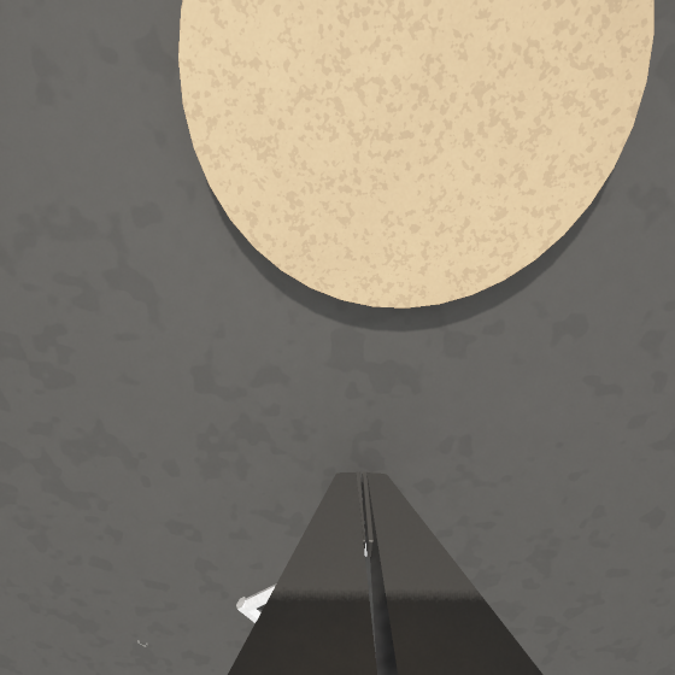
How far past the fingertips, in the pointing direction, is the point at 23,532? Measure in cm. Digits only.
0.5

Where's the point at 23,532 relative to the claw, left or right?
left

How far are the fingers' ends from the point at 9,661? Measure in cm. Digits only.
16.5

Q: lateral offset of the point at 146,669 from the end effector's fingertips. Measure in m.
left by 0.081

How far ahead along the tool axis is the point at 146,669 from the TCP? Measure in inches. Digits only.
0.3

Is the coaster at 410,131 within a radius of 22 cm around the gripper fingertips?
Yes.

